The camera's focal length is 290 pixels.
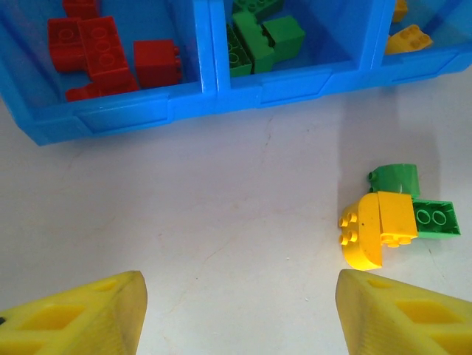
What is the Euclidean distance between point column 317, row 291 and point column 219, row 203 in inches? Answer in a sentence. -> That's roughly 4.5 inches.
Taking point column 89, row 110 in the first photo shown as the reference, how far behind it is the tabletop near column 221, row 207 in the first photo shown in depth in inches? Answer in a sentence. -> I'd say 1.7 inches.
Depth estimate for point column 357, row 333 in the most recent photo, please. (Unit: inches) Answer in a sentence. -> I'd say 3.1 inches.
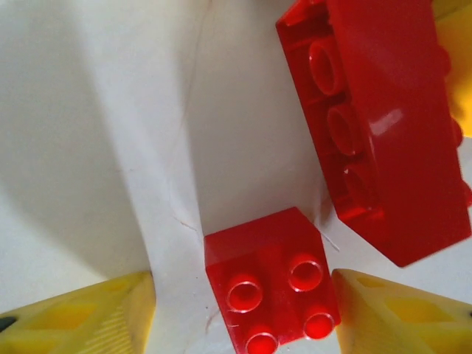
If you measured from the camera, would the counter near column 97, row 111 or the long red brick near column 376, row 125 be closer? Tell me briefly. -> the long red brick
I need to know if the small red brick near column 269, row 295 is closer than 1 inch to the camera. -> no
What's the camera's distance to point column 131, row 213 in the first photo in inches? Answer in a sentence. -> The depth is 9.9 inches.
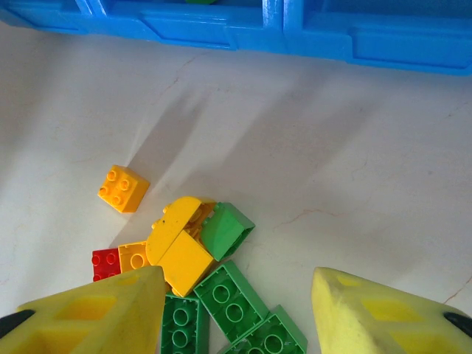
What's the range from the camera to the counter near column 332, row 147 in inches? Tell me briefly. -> About 8.6 inches from the camera.
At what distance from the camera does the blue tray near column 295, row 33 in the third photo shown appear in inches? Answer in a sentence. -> I'd say 7.1 inches.
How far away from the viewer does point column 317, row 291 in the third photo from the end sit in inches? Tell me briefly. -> Somewhere near 9.7 inches.
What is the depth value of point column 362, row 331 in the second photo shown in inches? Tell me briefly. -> Close to 2.7 inches.
